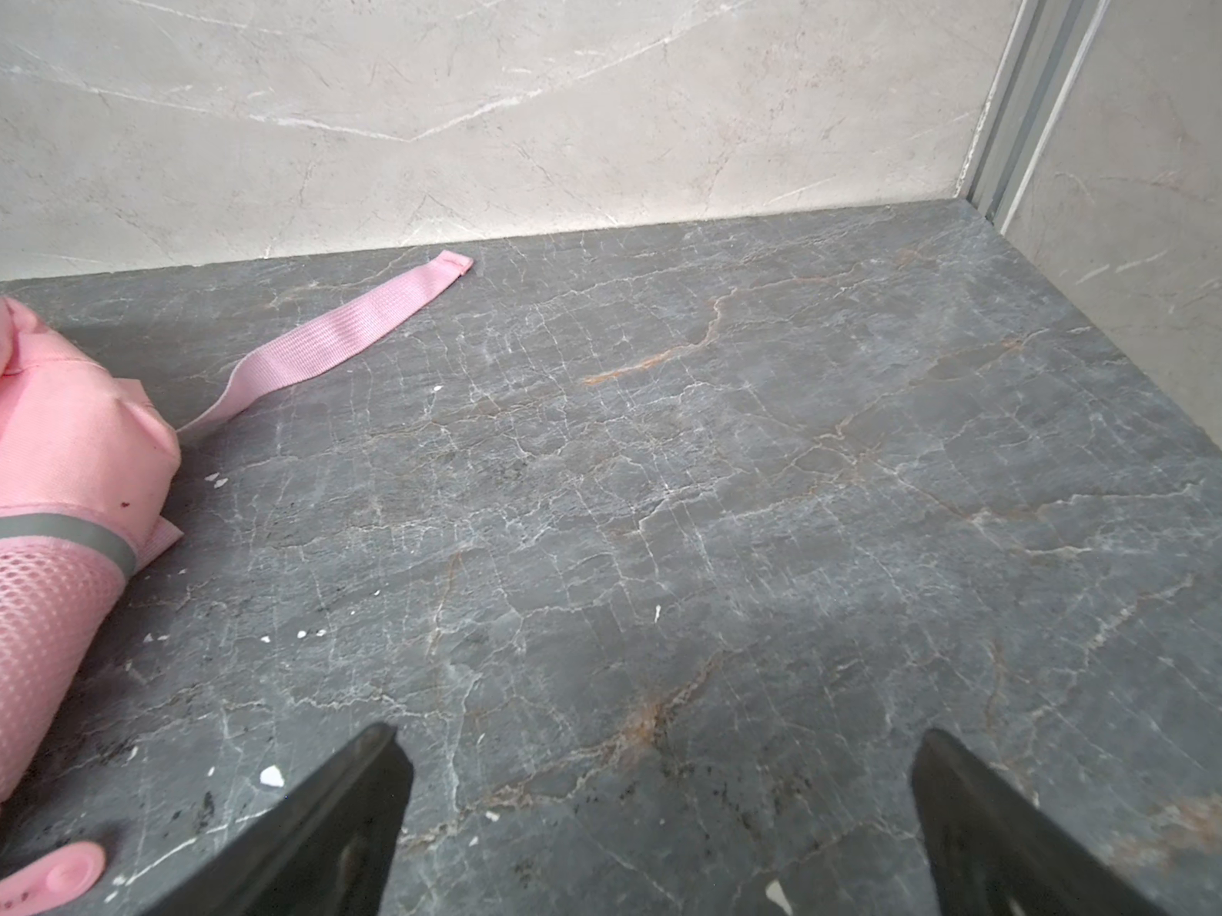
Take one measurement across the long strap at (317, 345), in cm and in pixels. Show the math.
Physical span ≈ 16.4 cm
Opposite edges: (218, 397), (470, 266)
Span in pixels = √((470 - 218)² + (397 - 266)²) = 284 px
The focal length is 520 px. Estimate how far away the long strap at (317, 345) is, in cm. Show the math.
Depth = focal length × physical span / span in pixels = 520 × 16.4 / 284 = 30.0 cm
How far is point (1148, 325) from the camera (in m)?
0.324
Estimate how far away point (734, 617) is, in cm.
19.6
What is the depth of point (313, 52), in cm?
34.1
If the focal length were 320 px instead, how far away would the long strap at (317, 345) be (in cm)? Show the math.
Depth = focal length × physical span / span in pixels = 320 × 16.4 / 284 = 18.5 cm
